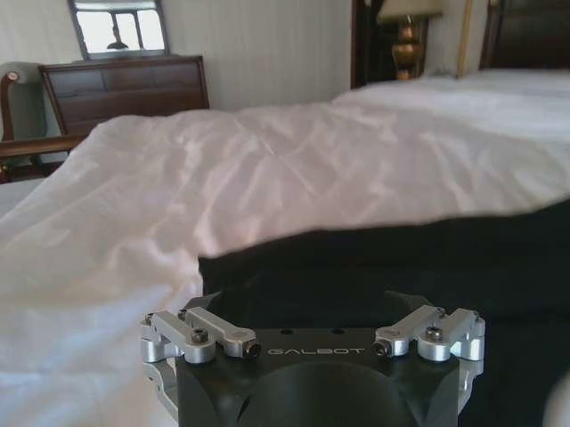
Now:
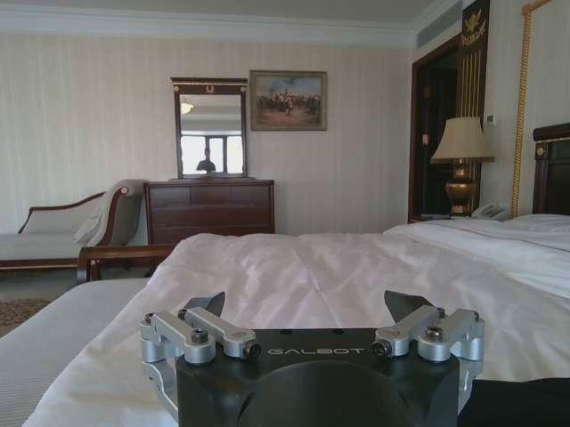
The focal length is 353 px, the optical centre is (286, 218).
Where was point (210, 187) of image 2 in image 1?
[126, 68]
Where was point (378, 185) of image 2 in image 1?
[319, 57]
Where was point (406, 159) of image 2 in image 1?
[347, 25]
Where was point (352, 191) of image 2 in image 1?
[291, 66]
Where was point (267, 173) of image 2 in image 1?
[193, 50]
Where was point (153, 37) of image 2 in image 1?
out of view
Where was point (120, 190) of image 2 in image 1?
[8, 76]
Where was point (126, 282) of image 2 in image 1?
[39, 181]
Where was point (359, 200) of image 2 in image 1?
[299, 76]
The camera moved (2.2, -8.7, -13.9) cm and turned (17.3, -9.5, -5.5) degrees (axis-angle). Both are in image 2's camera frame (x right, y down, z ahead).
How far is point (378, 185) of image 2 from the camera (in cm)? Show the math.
Match in image 1: (319, 57)
Lens distortion: small
Corrected for the turn = (319, 57) rotated by (-17.3, 9.5, 5.5) degrees = (384, 177)
Disparity in y = 177 - 185 = -8 px, too small to triangulate
Depth ≈ 392.5 cm
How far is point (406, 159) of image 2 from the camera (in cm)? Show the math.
Match in image 1: (347, 25)
Lens distortion: small
Corrected for the turn = (347, 25) rotated by (-17.3, 9.5, 5.5) degrees = (412, 151)
Disparity in y = 151 - 159 = -8 px, too small to triangulate
Depth ≈ 393.6 cm
